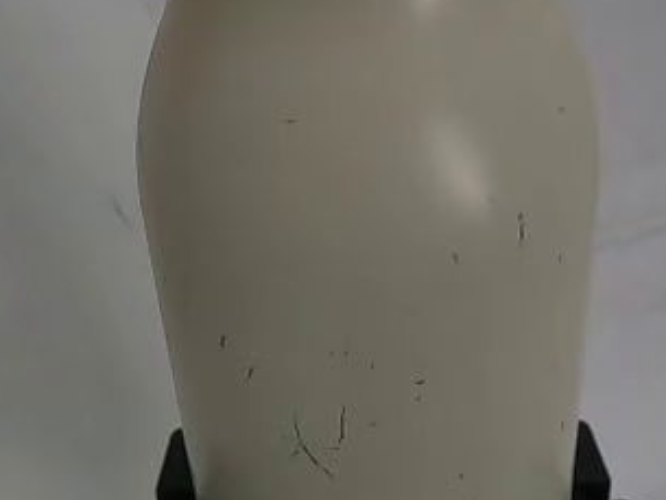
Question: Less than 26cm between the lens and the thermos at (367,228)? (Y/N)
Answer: Y

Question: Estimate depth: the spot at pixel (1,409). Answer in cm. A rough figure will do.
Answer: Maybe 25cm.

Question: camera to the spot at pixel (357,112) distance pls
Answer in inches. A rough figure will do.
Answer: Looks like 4in.

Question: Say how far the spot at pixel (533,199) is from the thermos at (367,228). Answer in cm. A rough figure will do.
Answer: They're about 2cm apart.

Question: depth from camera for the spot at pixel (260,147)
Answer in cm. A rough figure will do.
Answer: Around 10cm.

